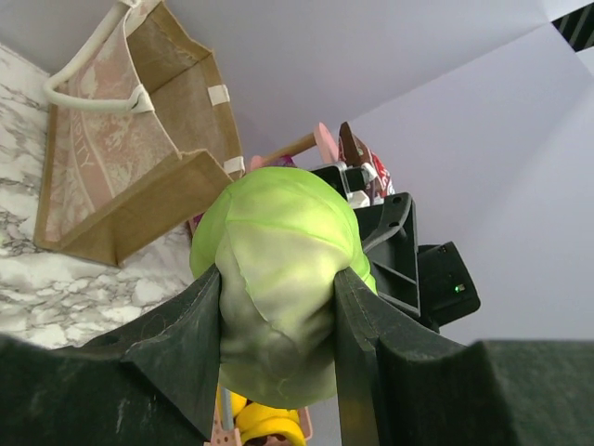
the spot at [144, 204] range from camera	53.2 centimetres
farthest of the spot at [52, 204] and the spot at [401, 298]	the spot at [52, 204]
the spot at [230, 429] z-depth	57.5 centimetres
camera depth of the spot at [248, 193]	14.0 centimetres
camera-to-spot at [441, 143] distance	90.8 centimetres
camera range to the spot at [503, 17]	81.3 centimetres
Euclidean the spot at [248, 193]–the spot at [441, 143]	87.7 centimetres
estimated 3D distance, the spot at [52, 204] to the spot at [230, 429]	43.5 centimetres
